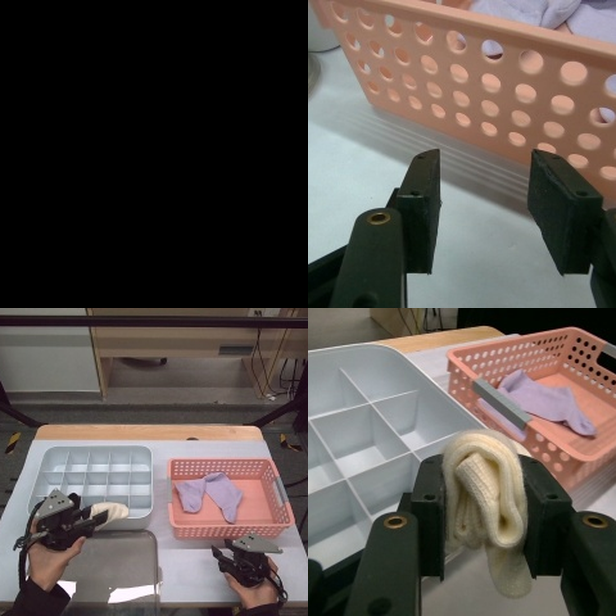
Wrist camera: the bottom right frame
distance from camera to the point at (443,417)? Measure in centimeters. 29.5
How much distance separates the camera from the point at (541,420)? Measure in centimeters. 41.4
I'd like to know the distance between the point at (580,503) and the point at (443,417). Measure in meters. 0.182
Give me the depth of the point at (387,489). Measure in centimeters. 25.7
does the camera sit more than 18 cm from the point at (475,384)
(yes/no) yes
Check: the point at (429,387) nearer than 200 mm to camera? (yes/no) no
